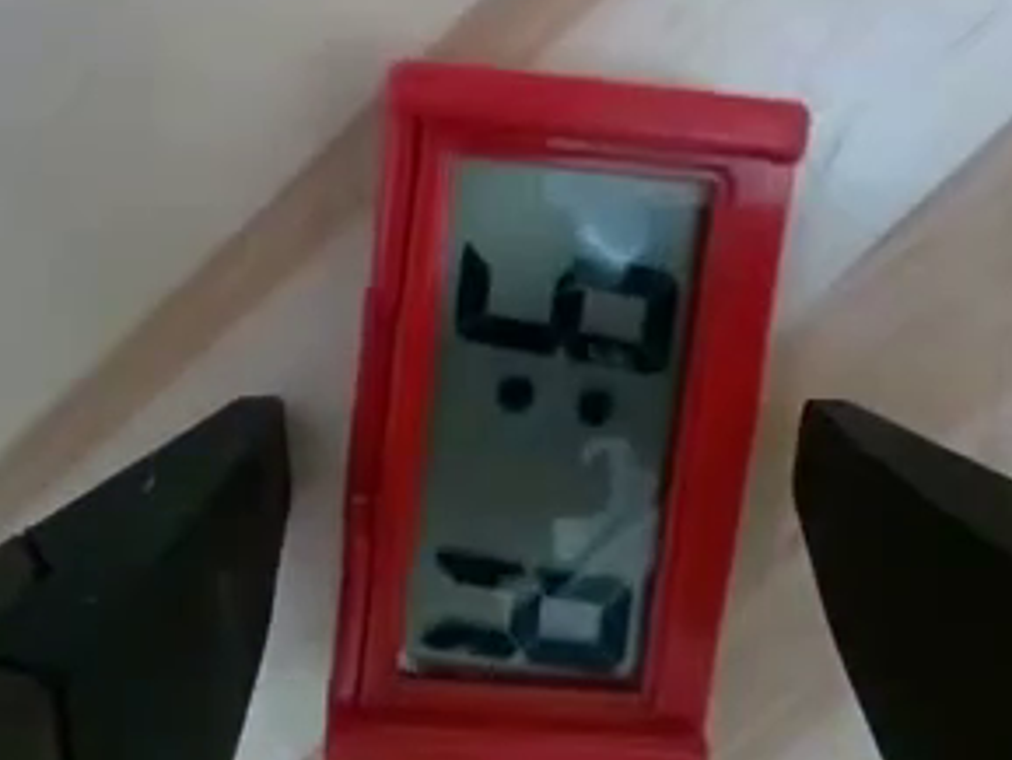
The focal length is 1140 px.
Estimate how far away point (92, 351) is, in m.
0.11
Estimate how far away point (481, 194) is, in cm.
10.0
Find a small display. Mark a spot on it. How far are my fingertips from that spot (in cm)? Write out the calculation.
Where the fingertips would meet: pixel (544, 445), depth ≈ 10.9 cm
Small display: pixel (569, 257), depth ≈ 10.1 cm
Forward = object depth − fingertip depth = 10.1 − 10.9 = -0.8 cm
Right of the fingertips ≈ 0.1 cm
Down from the fingertips ≈ -1.8 cm
Total distance = √(forward² + right² + down²) = √((-0.8)² + 0.1² + (-1.8)²) = 2.0 cm
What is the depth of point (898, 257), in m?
0.11
